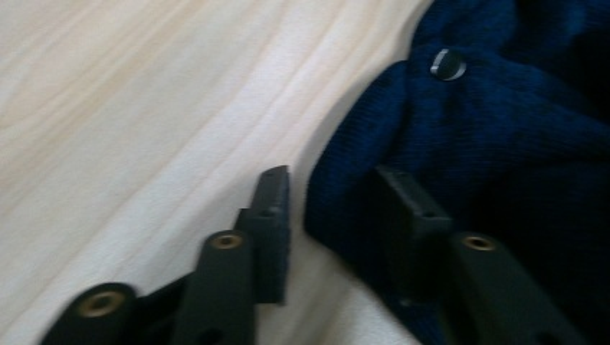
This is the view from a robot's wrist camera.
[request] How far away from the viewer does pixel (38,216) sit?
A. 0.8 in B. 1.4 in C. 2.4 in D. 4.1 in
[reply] D
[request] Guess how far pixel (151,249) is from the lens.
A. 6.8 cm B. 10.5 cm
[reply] B
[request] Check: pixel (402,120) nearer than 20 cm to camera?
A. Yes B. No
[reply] A
